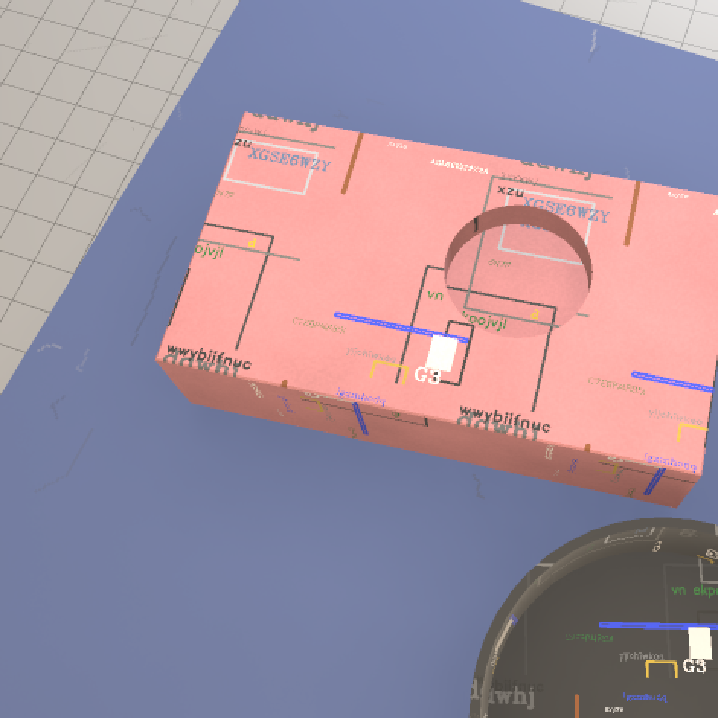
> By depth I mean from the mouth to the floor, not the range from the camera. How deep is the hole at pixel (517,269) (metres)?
0.010
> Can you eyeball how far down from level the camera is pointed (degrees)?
67
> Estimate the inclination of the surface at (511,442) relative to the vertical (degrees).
1
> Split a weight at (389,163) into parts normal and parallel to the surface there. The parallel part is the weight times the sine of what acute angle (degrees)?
0
